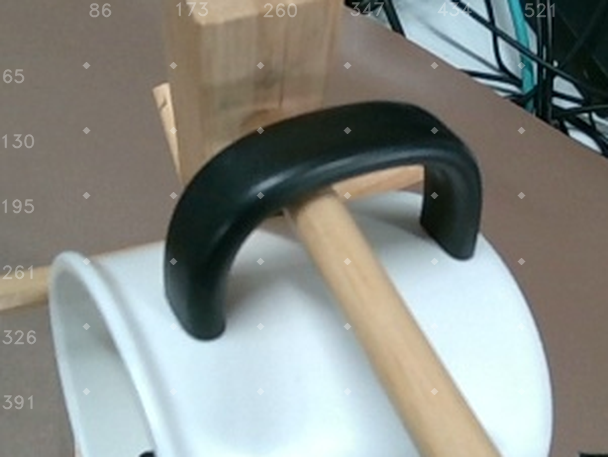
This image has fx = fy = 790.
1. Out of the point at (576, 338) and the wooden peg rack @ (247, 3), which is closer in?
The wooden peg rack @ (247, 3).
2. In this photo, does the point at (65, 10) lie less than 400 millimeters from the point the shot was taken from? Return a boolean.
False
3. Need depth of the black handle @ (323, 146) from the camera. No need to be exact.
129 millimeters.
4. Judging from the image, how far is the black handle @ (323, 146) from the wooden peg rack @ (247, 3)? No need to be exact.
25 millimeters.
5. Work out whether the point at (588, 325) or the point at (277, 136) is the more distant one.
The point at (588, 325).
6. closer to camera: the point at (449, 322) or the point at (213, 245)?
The point at (213, 245).
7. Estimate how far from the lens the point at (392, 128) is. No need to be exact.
133 millimeters.
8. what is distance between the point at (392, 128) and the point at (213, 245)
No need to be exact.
36 millimeters.
